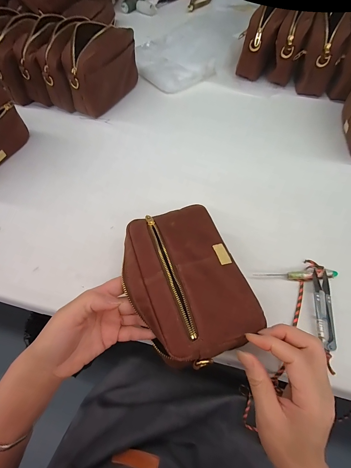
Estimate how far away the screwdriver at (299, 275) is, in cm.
32.3
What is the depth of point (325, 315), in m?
0.29
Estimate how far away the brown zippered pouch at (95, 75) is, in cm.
51.2
